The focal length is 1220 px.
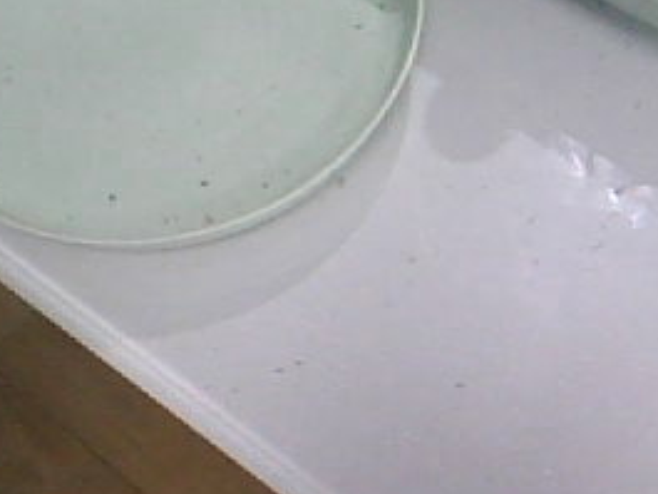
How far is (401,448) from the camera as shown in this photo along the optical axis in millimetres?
370

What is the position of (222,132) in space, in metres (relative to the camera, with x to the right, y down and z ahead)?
(-0.036, -0.039, 0.420)

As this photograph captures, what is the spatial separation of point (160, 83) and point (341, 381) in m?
0.127

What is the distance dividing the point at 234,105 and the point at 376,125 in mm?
57

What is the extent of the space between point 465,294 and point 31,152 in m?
0.155

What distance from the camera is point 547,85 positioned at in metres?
0.423

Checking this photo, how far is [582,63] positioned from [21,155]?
195mm

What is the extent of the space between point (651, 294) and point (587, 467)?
62 mm

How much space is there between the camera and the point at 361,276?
1.301 ft

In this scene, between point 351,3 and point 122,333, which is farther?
point 351,3

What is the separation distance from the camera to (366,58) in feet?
1.405

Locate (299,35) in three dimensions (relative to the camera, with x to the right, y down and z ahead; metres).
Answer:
(-0.010, -0.074, 0.436)

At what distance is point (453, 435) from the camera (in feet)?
1.214

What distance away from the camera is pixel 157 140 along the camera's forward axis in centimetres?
42.2

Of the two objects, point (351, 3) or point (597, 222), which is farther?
point (351, 3)

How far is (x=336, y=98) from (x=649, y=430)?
154mm

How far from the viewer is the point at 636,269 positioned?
389 millimetres

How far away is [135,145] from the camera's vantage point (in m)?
0.422

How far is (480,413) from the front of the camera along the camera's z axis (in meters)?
0.372

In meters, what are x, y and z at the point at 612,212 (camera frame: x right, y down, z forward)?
(0.094, -0.012, 0.399)
